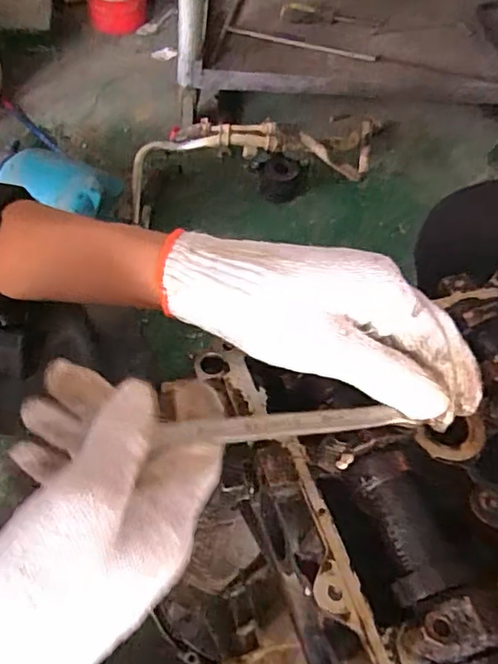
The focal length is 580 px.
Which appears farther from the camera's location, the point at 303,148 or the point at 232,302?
the point at 303,148

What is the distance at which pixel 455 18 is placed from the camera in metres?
1.059

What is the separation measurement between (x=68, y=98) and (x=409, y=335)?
1033 millimetres

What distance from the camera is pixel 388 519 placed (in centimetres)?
28.0

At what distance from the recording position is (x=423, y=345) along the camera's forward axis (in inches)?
10.97

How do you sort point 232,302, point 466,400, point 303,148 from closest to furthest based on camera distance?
point 232,302 → point 466,400 → point 303,148

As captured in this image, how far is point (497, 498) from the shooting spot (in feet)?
0.995

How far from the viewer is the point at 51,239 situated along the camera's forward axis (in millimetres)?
300

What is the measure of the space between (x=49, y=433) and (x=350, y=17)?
1.046 metres

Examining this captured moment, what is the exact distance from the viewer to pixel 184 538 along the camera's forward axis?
218 mm

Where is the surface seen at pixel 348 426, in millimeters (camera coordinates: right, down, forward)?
(44, 44, 278)

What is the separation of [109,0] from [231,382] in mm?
1046

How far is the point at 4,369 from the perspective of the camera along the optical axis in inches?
12.71

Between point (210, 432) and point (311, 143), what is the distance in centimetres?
79.6

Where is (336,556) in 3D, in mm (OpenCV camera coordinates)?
(38, 104, 275)

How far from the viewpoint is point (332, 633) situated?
304 millimetres

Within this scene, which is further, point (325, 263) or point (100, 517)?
point (325, 263)

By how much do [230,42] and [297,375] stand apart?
898 millimetres

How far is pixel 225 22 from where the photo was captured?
3.430ft

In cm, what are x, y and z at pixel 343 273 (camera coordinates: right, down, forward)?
(4.1, -2.6, 26.7)

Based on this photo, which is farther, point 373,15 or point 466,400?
point 373,15

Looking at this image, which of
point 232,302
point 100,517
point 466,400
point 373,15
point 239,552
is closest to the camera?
point 100,517
